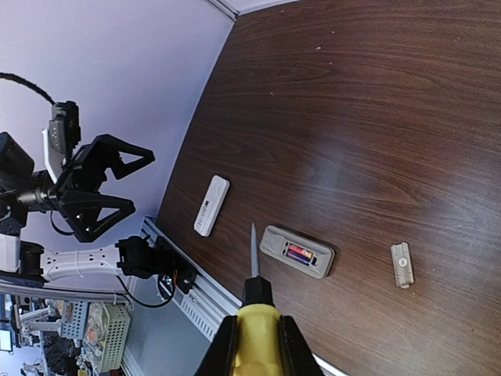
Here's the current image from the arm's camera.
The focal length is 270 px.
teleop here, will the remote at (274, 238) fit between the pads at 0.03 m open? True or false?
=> False
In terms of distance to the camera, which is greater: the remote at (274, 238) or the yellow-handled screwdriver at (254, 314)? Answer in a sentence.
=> Of the remote at (274, 238) and the yellow-handled screwdriver at (254, 314), the more remote from the camera is the remote.
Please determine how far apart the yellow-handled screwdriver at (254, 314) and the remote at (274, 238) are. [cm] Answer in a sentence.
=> The actual distance between the yellow-handled screwdriver at (254, 314) and the remote at (274, 238) is close to 35.1 cm.
